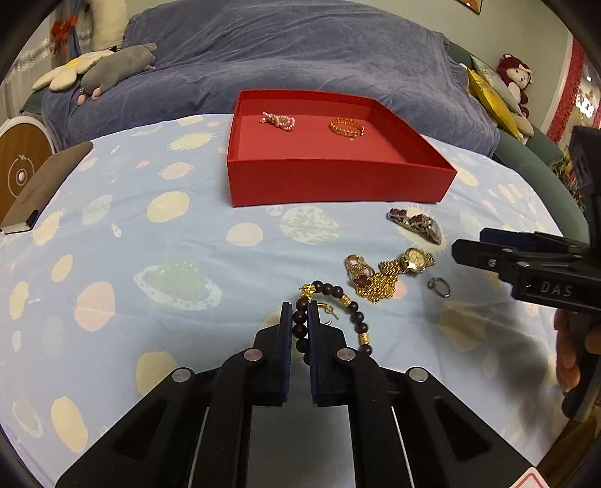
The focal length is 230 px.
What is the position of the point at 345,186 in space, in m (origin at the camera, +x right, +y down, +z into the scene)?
(0.040, -0.061, 0.206)

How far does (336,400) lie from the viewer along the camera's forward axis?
0.061 metres

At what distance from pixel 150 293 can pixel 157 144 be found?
249 mm

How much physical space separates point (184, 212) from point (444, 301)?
241 millimetres

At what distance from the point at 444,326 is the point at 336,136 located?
0.957 feet

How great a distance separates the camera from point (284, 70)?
2.085 ft

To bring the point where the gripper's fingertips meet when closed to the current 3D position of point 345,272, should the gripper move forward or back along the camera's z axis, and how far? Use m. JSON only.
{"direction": "forward", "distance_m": 0.044}

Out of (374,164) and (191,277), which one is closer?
(191,277)

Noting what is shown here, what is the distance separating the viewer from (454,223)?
232mm

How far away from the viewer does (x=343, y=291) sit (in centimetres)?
15.4

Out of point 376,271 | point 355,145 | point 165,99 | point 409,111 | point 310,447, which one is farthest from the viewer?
point 409,111

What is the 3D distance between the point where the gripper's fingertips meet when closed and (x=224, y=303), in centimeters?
5.4

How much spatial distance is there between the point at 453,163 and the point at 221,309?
1.457 ft

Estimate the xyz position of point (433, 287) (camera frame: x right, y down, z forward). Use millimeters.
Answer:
(111, 29, 173)

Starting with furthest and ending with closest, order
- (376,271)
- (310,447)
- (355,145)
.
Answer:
(355,145), (376,271), (310,447)

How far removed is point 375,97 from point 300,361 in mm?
890

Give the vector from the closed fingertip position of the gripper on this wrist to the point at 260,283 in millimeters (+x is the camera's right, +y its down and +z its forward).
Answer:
(-29, -13, 29)

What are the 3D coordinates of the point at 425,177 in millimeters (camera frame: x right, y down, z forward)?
(129, -78, 209)

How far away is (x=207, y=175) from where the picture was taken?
227 mm

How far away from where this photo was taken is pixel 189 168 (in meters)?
0.233

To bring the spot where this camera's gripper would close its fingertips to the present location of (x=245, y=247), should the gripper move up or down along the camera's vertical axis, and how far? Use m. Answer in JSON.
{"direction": "up", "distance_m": 0.039}

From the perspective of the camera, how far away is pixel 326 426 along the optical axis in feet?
0.351

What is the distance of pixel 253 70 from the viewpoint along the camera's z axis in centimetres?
62.1

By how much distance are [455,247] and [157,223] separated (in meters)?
0.247

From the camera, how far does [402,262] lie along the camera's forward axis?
0.179 m

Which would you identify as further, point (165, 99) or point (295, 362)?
point (165, 99)
